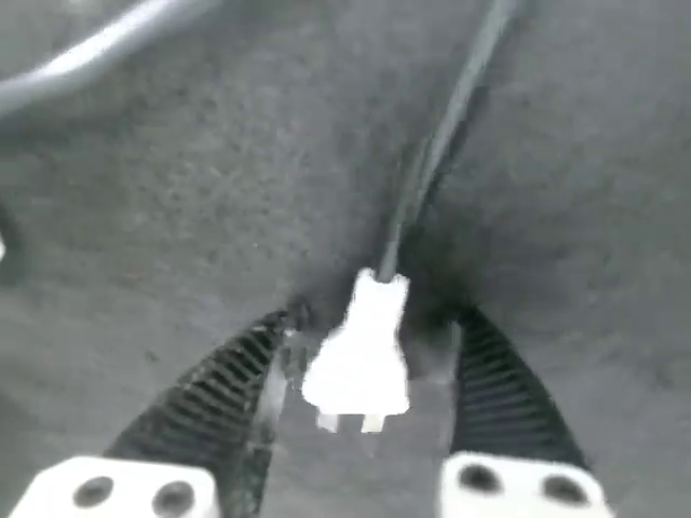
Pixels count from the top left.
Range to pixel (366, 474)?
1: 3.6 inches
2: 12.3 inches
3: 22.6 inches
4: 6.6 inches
4
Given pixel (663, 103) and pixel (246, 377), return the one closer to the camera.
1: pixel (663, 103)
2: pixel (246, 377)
1
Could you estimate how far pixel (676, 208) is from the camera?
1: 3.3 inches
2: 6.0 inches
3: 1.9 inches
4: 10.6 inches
1
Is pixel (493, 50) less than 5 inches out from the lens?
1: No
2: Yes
2
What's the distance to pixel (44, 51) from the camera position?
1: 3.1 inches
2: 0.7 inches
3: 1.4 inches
1
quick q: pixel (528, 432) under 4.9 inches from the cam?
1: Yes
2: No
1
